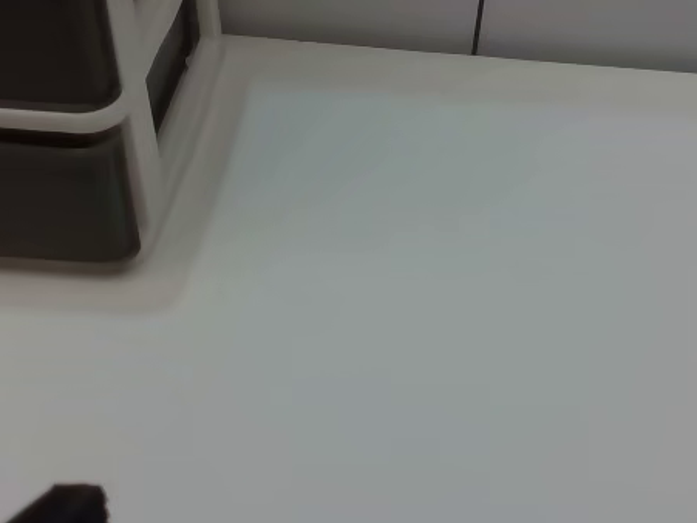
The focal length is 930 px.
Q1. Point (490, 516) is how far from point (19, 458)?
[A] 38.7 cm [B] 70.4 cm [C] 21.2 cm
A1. C

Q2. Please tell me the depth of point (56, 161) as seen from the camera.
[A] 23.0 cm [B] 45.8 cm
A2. B

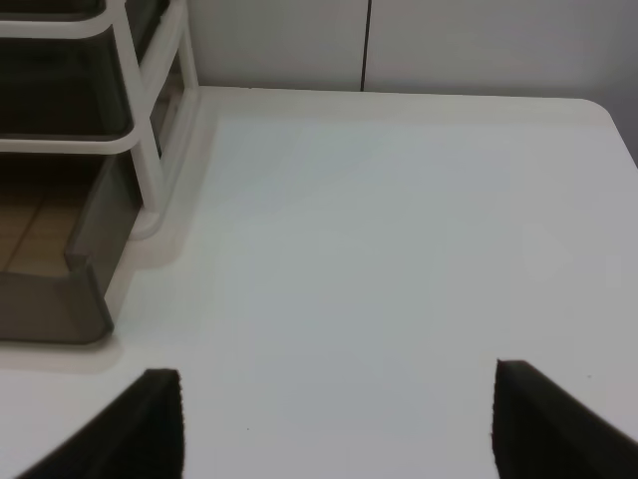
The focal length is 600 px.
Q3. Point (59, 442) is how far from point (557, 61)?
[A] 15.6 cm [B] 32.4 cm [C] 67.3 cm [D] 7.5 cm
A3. C

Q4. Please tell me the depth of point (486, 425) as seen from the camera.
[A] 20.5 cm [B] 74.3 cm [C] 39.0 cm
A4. C

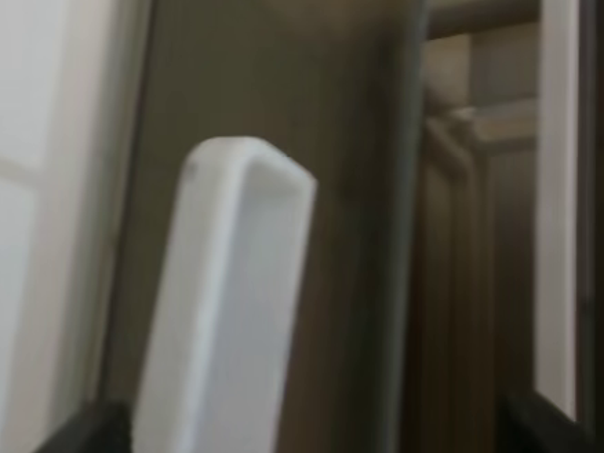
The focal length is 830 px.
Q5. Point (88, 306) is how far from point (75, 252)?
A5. 1.5 cm

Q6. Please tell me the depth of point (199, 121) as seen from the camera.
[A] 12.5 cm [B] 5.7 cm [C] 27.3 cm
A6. C

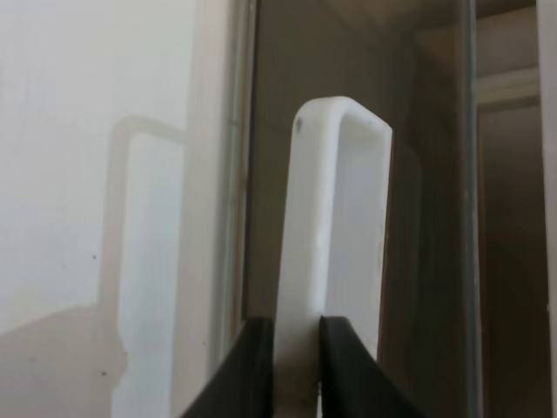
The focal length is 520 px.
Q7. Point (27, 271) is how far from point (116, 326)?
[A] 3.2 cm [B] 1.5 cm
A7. A

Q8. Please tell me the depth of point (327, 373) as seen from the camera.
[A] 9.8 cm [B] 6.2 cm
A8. A

